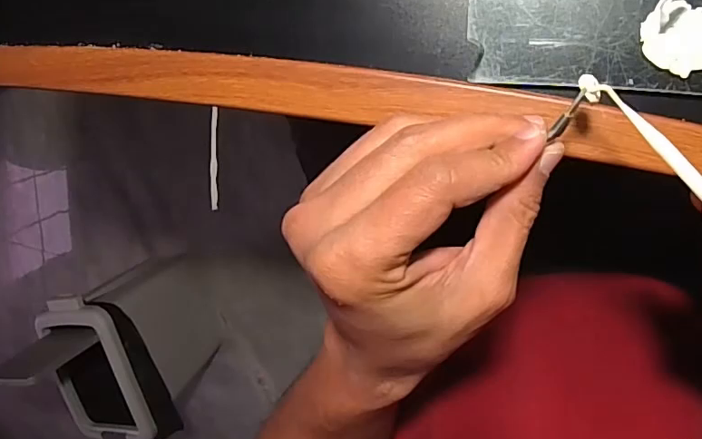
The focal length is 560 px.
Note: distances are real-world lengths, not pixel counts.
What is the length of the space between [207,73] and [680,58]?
8.39 inches

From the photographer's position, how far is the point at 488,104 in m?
0.225

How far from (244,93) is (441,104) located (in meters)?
0.091

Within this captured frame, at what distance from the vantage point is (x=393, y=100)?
9.27 inches

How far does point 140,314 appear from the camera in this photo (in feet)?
3.948

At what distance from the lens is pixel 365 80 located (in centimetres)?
23.6

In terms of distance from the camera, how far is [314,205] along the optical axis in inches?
7.97

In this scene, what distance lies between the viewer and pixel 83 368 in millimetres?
1688

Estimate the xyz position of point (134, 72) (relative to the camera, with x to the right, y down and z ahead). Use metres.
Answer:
(-0.116, -0.073, 0.267)

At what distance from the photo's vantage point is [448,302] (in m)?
0.205

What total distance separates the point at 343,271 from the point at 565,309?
0.238 meters

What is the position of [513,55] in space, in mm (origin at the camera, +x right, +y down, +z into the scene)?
(65, -68, 215)

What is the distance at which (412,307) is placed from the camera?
0.198m

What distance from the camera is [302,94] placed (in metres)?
0.245

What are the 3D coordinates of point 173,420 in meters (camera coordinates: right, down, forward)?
(-0.366, 0.380, 1.003)
